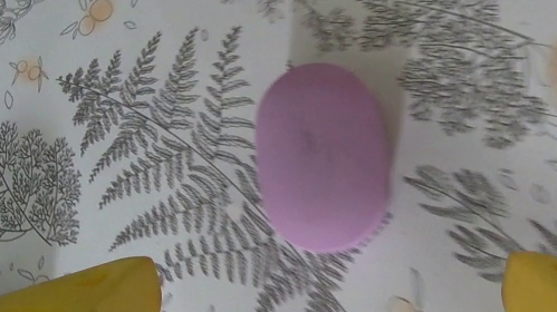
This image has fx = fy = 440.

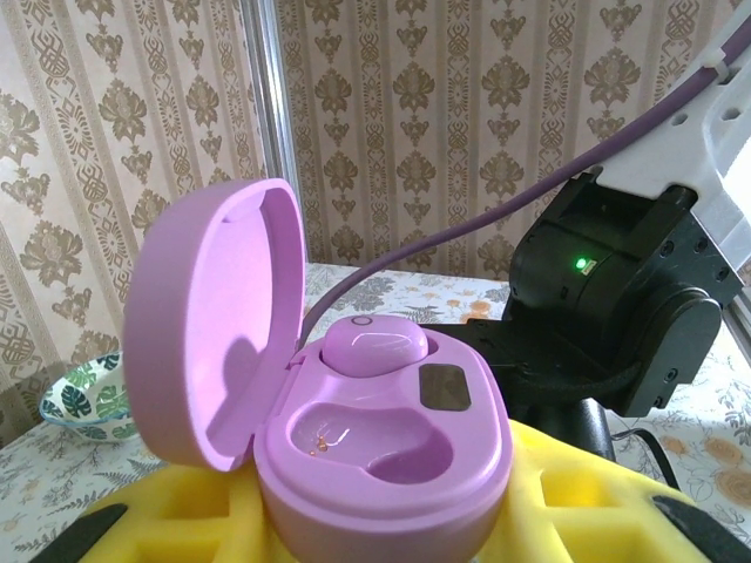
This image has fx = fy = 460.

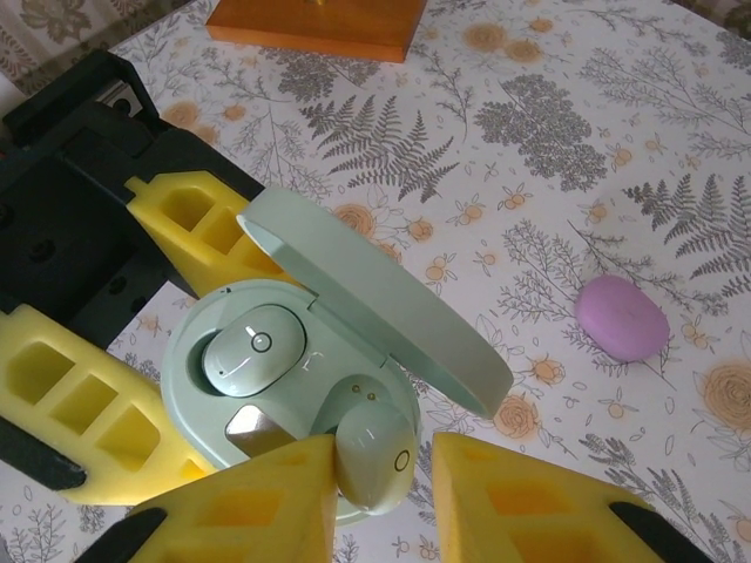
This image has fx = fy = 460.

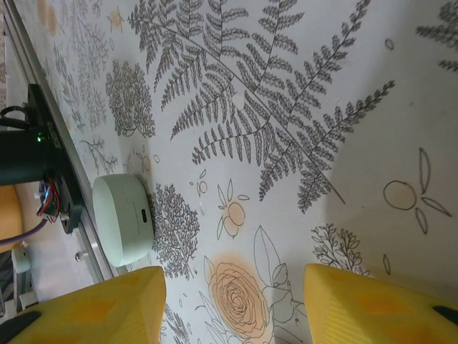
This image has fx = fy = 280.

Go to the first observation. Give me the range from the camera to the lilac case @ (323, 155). I'd estimate 133 millimeters.
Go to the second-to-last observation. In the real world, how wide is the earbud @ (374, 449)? Best guess: 15 millimeters.
